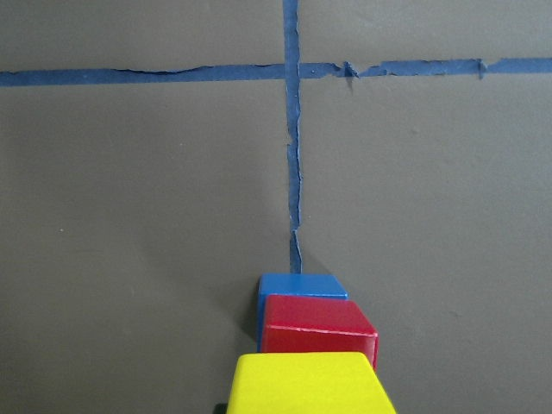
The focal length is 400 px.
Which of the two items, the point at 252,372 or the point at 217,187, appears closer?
the point at 252,372

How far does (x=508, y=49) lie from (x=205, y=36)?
201mm

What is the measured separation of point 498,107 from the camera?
26.8 centimetres

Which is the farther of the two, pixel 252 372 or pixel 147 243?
pixel 147 243

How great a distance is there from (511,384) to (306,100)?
240mm

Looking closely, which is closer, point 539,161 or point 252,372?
point 252,372

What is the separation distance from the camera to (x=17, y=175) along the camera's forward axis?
0.866 feet

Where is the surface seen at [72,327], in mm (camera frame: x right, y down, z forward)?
(-137, 79, 269)

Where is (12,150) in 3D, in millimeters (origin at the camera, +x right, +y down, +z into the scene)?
(-174, -39, 263)

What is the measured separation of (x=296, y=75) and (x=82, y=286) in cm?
20.0

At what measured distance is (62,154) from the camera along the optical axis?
10.39 inches

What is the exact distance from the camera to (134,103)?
0.26 meters

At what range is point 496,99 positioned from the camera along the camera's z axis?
0.27 m

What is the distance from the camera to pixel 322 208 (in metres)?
0.27

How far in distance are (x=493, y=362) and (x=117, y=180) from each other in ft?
0.93

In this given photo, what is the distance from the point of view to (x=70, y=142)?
26.4cm

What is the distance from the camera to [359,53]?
26.4 cm

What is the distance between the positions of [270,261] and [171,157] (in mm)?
96

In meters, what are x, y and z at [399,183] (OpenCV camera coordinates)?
(0.083, -0.017, 0.269)

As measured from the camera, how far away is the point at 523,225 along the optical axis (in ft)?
0.89

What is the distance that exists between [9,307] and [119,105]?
0.15 meters
